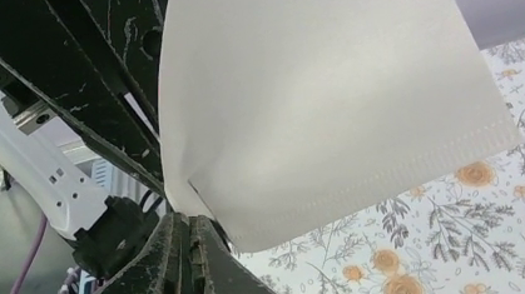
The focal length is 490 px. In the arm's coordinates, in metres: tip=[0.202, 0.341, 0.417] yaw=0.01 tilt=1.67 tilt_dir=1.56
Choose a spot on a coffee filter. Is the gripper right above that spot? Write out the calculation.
Coffee filter: at (318, 54)
Where the gripper would land: below the picture
Gap right in the picture ≈ 0.050 m
Gap up in the picture ≈ 0.037 m
Picture right, in the arm's axes = (cos(yaw), sin(yaw)) = (cos(0.01), sin(0.01)) = (1.000, 0.010)
Picture up, in the arm's axes = (-sin(yaw), cos(yaw)) = (-0.010, 1.000)
Move = gap right × picture right + gap up × picture up = 0.050 × (1.000, 0.010) + 0.037 × (-0.010, 1.000) = (0.050, 0.037) m
New position = tip + move = (0.202, 0.341) + (0.050, 0.037) = (0.252, 0.378) m
Distance to move = √(0.050² + 0.037²) = 0.062 m
Lined up (within 0.02 m)? 0.062 ≥ 0.02, so no
